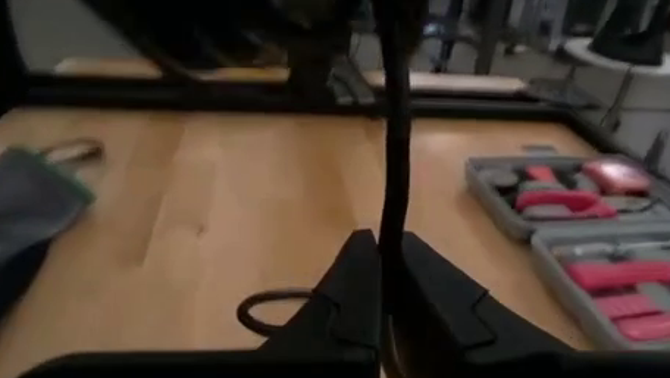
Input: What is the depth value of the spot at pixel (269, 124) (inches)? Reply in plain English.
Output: It's about 22.4 inches away.
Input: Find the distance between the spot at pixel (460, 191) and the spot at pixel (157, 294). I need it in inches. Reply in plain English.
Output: Looks like 11.8 inches.
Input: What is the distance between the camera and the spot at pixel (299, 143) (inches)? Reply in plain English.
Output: Roughly 21.1 inches from the viewpoint.
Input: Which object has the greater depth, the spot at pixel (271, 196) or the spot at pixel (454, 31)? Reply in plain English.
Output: The spot at pixel (454, 31) lies farther out.
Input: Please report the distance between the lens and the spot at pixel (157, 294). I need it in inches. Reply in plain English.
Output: 13.0 inches from the camera.
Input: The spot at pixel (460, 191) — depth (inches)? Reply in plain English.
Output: Around 18.9 inches.
